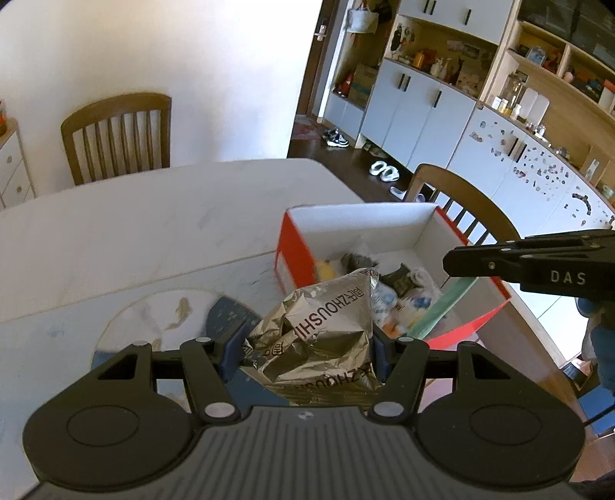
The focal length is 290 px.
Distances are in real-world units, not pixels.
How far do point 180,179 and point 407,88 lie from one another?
2129 mm

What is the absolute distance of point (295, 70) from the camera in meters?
1.105

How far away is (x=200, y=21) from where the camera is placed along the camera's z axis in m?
0.756

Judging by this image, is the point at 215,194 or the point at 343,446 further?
the point at 215,194

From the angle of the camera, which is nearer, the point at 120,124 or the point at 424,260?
the point at 424,260

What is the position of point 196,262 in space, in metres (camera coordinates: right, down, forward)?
(-0.159, 0.009, 0.400)

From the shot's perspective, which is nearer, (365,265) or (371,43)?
(365,265)

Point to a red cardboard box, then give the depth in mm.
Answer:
(292, 250), 342 mm

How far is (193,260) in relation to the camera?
0.400 metres

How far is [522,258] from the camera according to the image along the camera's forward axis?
0.397 feet

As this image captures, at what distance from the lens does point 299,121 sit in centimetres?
287.7

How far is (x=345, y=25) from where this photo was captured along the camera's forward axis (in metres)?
2.179

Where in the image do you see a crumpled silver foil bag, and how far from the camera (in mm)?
[321,330], 119 mm

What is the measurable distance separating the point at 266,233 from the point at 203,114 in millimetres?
897

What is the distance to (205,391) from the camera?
0.065 m

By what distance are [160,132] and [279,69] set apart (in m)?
0.578

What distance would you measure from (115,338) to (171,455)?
32.8 cm

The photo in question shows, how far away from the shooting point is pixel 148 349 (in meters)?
0.087

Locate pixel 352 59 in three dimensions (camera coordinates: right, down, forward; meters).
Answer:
(0.484, -2.027, 2.451)

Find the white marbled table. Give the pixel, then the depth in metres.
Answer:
(134, 230), 0.412 metres
